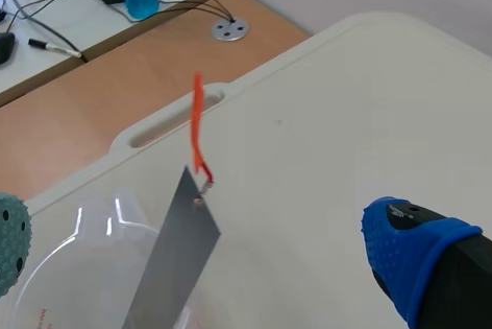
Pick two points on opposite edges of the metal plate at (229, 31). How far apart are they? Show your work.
True span ~ 7.4 cm
Edge pixels: (211, 31), (248, 28)
Span in pixels = sqrt((248 - 211)**2 + (31 - 28)**2) = 37 px
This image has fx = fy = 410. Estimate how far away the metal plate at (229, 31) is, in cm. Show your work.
Distance = focal length * true span / span in pixels = 410 * 7.4 / 37 = 82.0 cm
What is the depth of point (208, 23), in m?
0.840
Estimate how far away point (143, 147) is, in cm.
36.5
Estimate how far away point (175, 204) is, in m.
0.198
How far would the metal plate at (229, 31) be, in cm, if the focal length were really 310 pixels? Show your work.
Distance = focal length * true span / span in pixels = 310 * 7.4 / 37 = 62.0 cm
